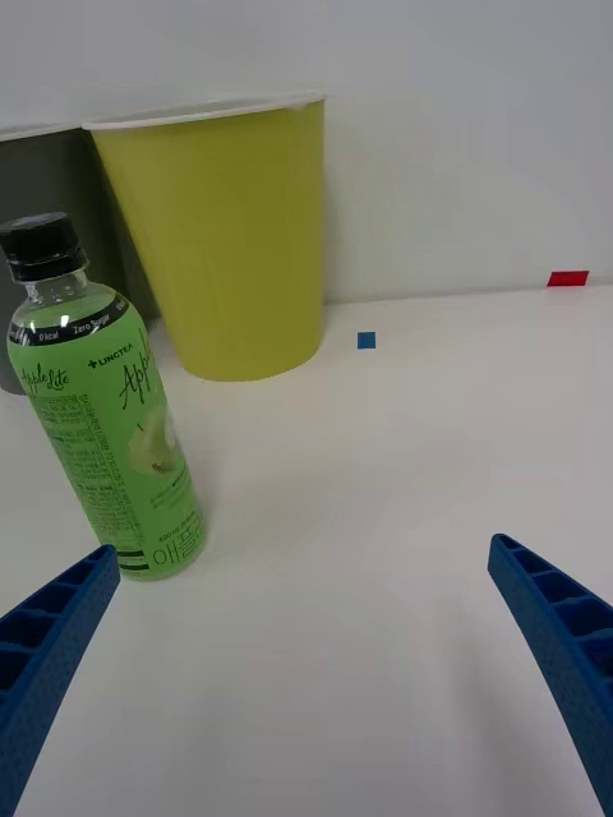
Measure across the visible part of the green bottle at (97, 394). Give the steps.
Physical size ≈ 6.0 cm
Endpoints: (40, 421), (156, 367)
Size in the image = √((156 - 40)² + (421 - 367)²) = 128 px
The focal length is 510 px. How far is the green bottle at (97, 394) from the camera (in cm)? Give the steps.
Distance = focal length · physical size / size in the image = 510 · 6.0 / 128 = 23.9 cm
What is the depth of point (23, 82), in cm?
49.9
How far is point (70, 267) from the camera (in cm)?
21.5
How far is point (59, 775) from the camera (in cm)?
22.0
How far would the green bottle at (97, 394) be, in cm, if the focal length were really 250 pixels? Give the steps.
Distance = focal length · physical size / size in the image = 250 · 6.0 / 128 = 11.7 cm
